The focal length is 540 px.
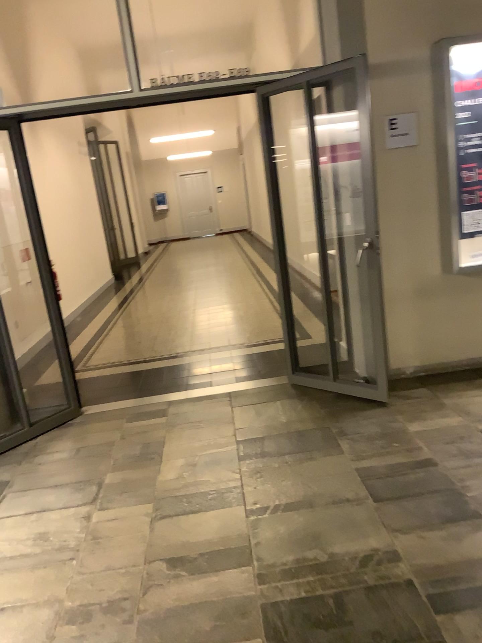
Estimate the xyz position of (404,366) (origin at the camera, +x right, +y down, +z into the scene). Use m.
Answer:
(1.21, 0.38, 3.93)

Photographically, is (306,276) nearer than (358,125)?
No

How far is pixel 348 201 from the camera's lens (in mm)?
3764

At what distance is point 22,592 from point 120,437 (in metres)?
1.36

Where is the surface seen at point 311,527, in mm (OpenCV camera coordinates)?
(312, 930, 2344)

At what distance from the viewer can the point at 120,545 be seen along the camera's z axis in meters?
2.40

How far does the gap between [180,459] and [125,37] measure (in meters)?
2.73

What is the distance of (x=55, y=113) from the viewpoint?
365 cm

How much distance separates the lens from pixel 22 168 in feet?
11.8

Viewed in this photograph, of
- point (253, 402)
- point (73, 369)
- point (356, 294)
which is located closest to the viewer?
point (356, 294)

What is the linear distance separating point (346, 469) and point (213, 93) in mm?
2618

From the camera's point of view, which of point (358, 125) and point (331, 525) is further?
point (358, 125)

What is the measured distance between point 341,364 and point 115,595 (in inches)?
86.6

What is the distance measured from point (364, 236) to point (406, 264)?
450 millimetres

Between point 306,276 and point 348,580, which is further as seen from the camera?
point 306,276

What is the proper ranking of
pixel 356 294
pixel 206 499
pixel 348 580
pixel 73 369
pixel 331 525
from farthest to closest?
1. pixel 73 369
2. pixel 356 294
3. pixel 206 499
4. pixel 331 525
5. pixel 348 580

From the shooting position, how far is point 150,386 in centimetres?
438

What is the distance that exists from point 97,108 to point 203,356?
2262mm

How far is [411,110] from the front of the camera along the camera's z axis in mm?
3562

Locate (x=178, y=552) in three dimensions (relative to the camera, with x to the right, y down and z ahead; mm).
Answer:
(-263, 1017, 2291)

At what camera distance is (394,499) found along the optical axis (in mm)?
2463

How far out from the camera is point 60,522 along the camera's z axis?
264 cm

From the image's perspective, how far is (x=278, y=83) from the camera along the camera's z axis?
3631 mm
